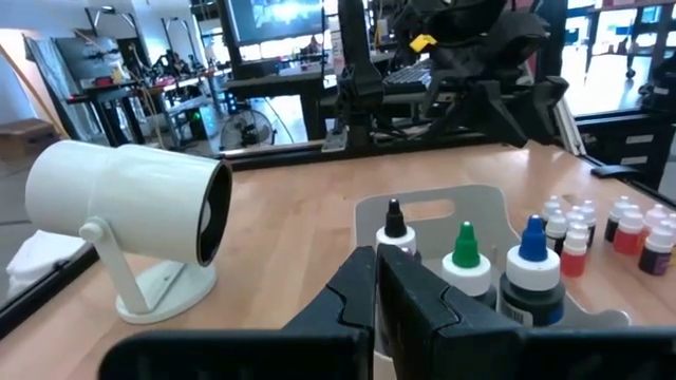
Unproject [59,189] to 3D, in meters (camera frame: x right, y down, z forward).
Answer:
(-0.238, -0.003, 0.286)

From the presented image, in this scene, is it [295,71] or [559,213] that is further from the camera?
[295,71]

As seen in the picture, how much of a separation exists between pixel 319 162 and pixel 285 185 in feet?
0.405

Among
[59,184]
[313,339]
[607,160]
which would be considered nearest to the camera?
[313,339]

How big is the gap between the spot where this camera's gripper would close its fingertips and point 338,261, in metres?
0.285

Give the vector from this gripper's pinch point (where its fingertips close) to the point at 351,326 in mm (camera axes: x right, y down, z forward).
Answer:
(-8, 4, -51)

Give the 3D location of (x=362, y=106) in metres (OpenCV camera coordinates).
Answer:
(0.044, -0.174, 0.683)

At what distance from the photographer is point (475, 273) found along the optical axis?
0.632ft

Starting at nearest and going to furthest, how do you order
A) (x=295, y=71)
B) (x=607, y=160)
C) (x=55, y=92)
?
(x=607, y=160)
(x=295, y=71)
(x=55, y=92)

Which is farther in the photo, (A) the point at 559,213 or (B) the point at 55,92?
(B) the point at 55,92

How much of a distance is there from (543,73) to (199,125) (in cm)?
446.8

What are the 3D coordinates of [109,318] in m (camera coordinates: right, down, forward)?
(-0.240, 0.129, 0.351)

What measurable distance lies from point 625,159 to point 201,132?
453.9 centimetres

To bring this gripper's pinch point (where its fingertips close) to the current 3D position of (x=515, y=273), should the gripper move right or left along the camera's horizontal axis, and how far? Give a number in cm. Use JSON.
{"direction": "right", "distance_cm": 9.0}

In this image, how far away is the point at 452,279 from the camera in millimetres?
197

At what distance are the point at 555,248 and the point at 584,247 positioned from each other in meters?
0.034

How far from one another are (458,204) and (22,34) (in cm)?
560.9

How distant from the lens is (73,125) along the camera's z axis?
423.4 centimetres

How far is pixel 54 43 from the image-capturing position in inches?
159.14

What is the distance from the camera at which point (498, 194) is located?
0.337m

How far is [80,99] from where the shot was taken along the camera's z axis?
3938 mm

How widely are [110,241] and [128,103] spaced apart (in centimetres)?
470.9

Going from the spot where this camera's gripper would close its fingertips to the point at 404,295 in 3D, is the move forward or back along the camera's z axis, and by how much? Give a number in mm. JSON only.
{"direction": "back", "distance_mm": 33}

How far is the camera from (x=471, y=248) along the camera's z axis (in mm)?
194

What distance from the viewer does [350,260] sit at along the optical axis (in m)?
0.093

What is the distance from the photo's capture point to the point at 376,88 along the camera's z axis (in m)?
0.662

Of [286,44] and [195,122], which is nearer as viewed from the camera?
[286,44]
